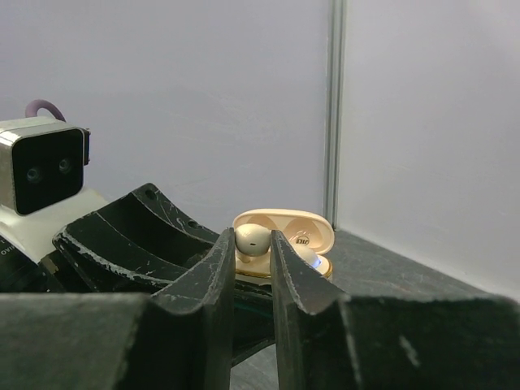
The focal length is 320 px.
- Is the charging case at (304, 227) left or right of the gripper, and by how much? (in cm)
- Right: 2.4 cm.
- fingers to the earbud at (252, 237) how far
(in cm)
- 0.8 cm.
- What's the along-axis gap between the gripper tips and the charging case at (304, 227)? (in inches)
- 0.3 in.
